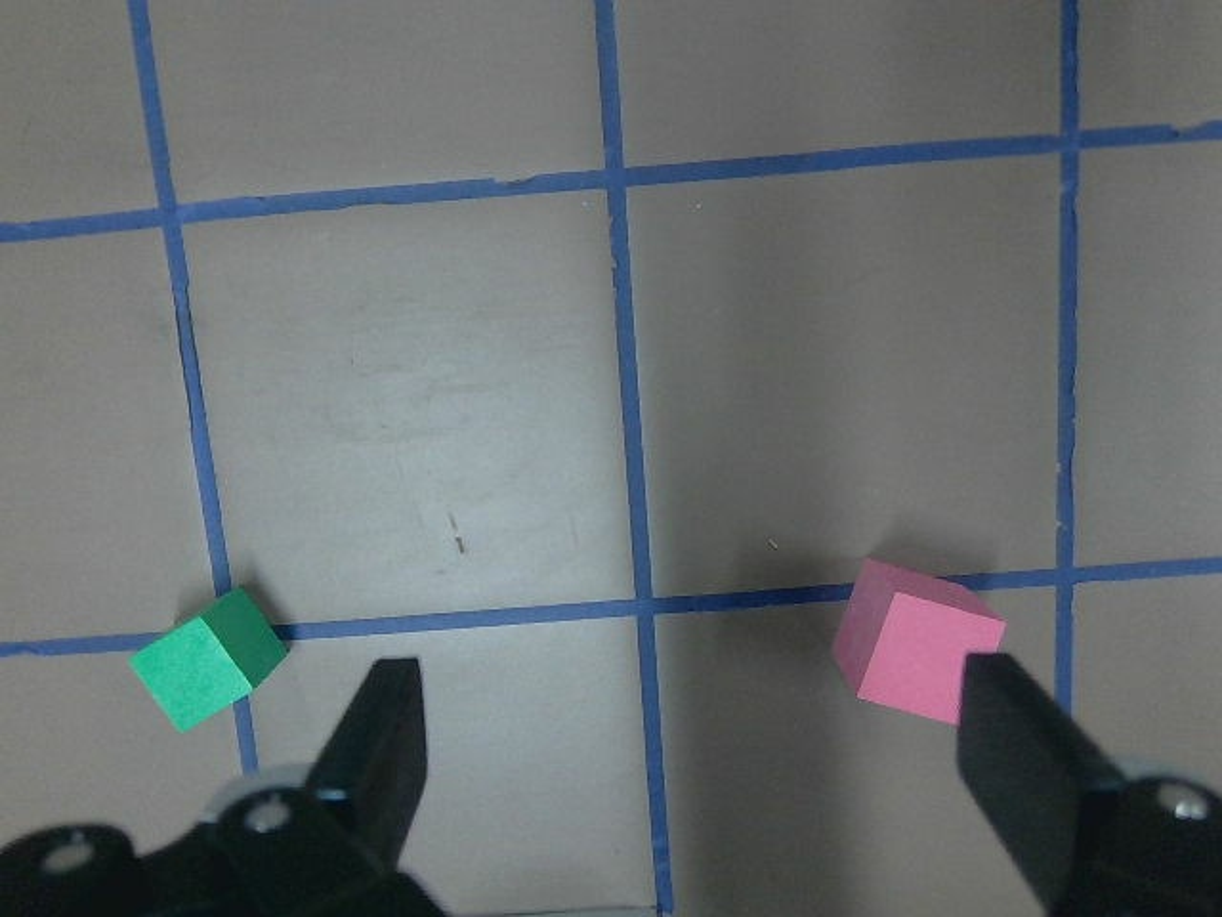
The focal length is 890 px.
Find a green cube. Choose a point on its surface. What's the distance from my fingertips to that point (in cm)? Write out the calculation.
Where the fingertips would meet: pixel (690, 672), depth ≈ 15.9 cm
Green cube: pixel (207, 660), depth ≈ 46.0 cm
Forward = object depth - fingertip depth = 46.0 - 15.9 = 30.1 cm
Right of the fingertips ≈ -22.7 cm
Down from the fingertips ≈ 6.7 cm
Distance = √(forward² + right² + down²) = √(30.1² + (-22.7)² + 6.7²) = 38.3 cm
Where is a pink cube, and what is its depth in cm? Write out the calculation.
Location: (917, 640)
Edge pixels: (897, 708), (937, 579)
Apparent span = √((937 - 897)² + (708 - 579)²) = 135 px
Actual span ≈ 7.4 cm
Distance = focal length · actual span / apparent span = 890 · 7.4 / 135 = 48.8 cm
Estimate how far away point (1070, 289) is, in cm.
47.8
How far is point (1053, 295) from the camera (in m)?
0.479
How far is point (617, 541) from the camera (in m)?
0.502
